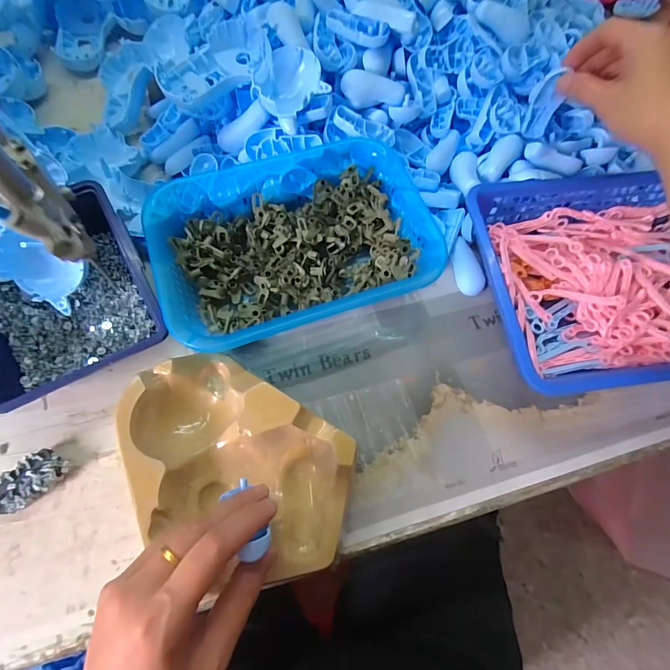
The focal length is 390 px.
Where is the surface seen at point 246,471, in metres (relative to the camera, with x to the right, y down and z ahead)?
(-0.072, 0.110, 0.320)

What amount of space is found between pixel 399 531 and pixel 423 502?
0.032 m

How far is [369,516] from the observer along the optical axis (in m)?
0.327

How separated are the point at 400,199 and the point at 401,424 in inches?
8.89

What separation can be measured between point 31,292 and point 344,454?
303mm

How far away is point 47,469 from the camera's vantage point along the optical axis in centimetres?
31.7

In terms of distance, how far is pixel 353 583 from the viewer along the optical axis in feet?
1.583

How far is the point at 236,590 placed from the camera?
227 millimetres

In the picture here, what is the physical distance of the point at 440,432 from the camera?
0.357 m

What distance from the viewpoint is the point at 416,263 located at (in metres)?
0.391

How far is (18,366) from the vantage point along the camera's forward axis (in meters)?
0.336

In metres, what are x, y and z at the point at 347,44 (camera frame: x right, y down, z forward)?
(0.014, -0.314, 0.427)

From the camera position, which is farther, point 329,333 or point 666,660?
point 666,660

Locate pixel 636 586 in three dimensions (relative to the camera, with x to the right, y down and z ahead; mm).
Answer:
(703, 587, 922)

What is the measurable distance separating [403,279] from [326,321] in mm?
87

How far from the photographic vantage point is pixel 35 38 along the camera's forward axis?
0.514 metres

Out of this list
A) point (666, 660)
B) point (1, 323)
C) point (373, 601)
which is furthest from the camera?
point (666, 660)

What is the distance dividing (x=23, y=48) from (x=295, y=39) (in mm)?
362

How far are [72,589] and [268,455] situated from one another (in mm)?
174

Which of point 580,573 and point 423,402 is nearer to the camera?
point 423,402

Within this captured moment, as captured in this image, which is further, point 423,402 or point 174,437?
point 423,402

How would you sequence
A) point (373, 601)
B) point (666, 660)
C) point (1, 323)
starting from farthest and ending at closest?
point (666, 660) → point (373, 601) → point (1, 323)

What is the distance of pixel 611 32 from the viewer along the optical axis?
12.67 inches
